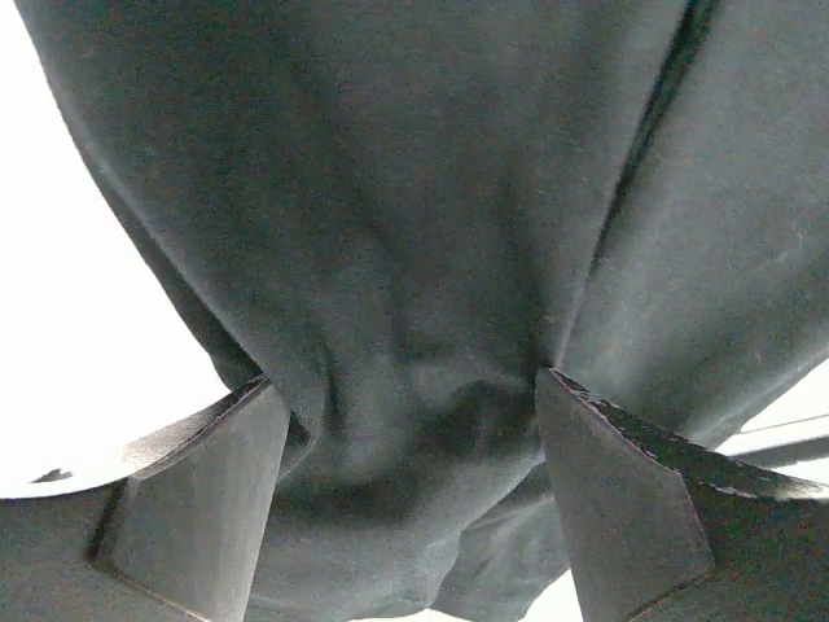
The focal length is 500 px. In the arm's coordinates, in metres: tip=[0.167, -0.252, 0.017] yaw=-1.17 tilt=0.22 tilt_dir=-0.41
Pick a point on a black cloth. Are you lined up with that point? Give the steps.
Black cloth: pixel (403, 429)
Going straight down, the gripper lands at: (406, 380)
Gap right in the image ≈ -0.001 m
Gap up in the image ≈ -0.019 m
Image right, in the arm's axes = (cos(yaw), sin(yaw)) = (cos(-1.17), sin(-1.17)) = (0.390, -0.921)
Image up, in the arm's axes = (-sin(yaw), cos(yaw)) = (0.921, 0.390)
Move = gap right · image right + gap up · image up = -0.001 · (0.390, -0.921) + (-0.019) · (0.921, 0.390) = (-0.018, -0.006) m
Goal = tip + move = (0.167, -0.252) + (-0.018, -0.006) = (0.149, -0.258) m
Distance to move = √((-0.018)² + (-0.006)²) = 0.019 m
Lined up (within 0.02 m)? 0.019 < 0.02, so yes
